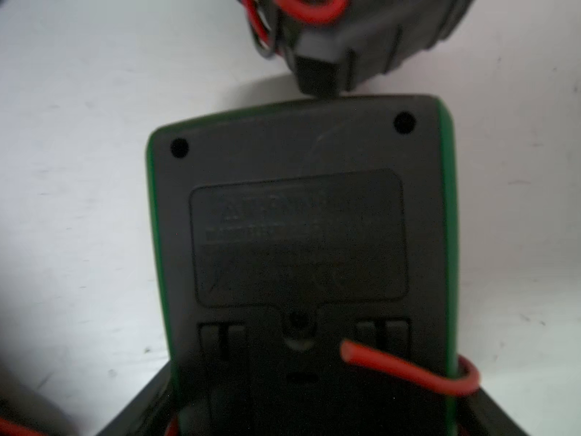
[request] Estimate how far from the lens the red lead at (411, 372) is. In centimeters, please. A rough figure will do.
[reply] 6
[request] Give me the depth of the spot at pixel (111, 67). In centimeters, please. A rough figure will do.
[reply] 11
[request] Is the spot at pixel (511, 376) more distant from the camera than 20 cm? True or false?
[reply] false
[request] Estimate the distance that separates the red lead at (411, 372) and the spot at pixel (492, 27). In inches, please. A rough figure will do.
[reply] 5
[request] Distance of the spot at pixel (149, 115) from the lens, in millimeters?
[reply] 109
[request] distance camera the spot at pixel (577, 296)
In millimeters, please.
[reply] 98
